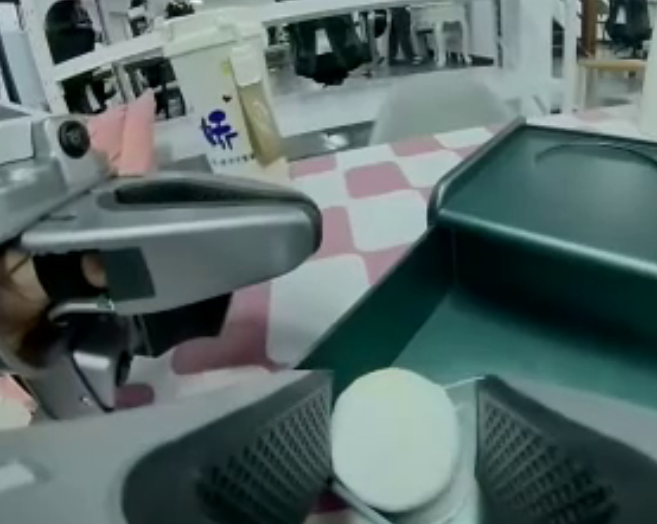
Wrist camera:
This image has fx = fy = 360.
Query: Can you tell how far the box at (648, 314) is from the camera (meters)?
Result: 0.117 meters
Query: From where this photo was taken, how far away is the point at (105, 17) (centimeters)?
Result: 133.5 centimeters
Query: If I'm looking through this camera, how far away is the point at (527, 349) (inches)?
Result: 6.5 inches
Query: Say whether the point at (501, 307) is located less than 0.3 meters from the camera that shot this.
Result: yes
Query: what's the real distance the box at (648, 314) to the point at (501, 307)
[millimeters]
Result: 79 millimeters
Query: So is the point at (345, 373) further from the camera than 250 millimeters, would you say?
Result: no
